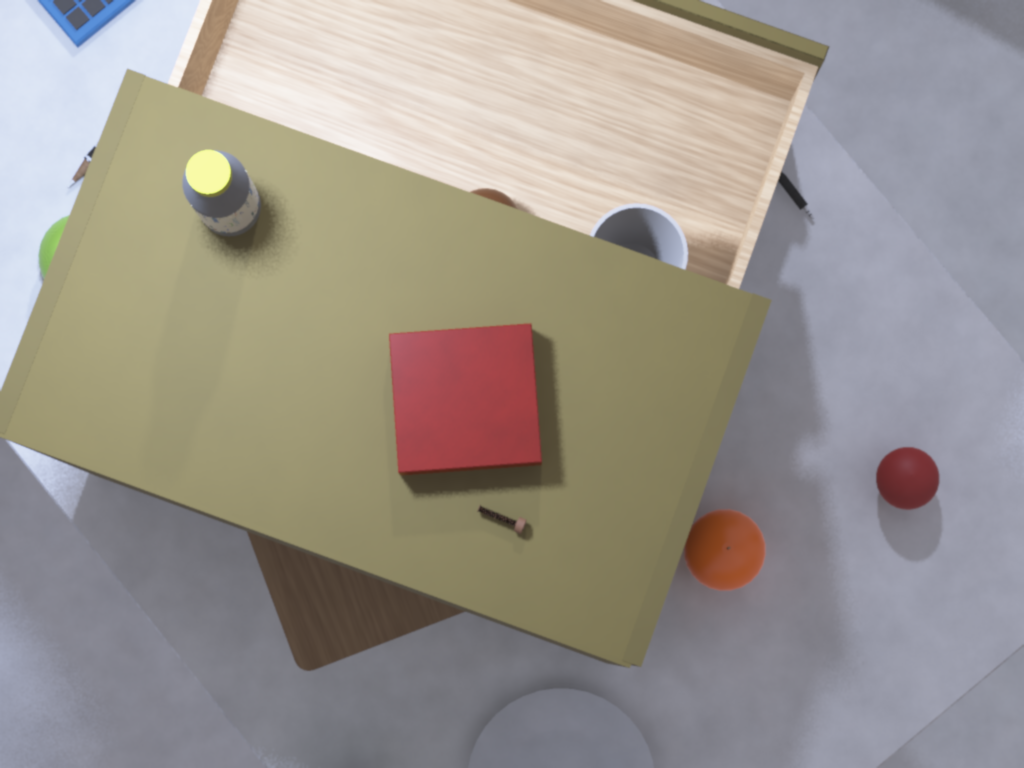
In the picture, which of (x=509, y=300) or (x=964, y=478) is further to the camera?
(x=964, y=478)

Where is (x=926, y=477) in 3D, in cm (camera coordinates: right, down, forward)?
(36.8, 8.3, 203.2)

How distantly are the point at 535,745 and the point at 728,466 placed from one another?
307 mm

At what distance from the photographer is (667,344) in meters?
1.682

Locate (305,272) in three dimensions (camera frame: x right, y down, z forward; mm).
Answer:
(-152, -82, 1688)

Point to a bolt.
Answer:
(503, 518)

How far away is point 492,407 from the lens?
5.408ft

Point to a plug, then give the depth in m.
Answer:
(794, 194), 2.107 m

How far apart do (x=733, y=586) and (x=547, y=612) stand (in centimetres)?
40.5

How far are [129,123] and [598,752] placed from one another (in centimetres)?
72.9

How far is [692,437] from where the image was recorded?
5.493 ft

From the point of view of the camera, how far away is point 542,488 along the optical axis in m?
1.670

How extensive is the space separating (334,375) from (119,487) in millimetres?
476

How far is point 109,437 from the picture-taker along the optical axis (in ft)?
5.493

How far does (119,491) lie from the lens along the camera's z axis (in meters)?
2.085

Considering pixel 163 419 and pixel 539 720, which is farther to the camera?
pixel 539 720

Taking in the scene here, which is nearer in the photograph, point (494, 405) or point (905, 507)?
point (494, 405)

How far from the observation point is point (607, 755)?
205.3cm

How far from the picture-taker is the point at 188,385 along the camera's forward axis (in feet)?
5.507
